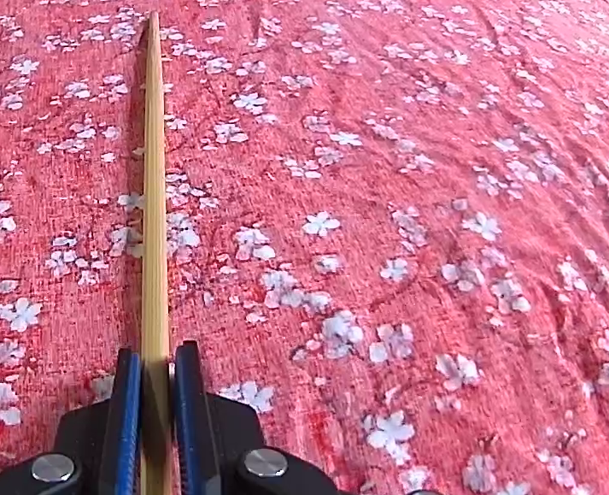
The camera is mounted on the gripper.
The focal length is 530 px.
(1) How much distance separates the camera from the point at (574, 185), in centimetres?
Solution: Roughly 19.3 centimetres.
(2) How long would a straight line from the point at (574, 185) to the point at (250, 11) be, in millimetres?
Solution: About 176 millimetres, straight-line.
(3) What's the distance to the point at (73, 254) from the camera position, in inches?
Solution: The depth is 5.8 inches.
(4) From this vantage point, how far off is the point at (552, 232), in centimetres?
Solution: Looks like 17.5 centimetres.
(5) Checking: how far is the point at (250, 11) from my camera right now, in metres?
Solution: The point at (250, 11) sits about 0.252 metres away.
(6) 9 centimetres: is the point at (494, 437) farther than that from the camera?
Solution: Yes.
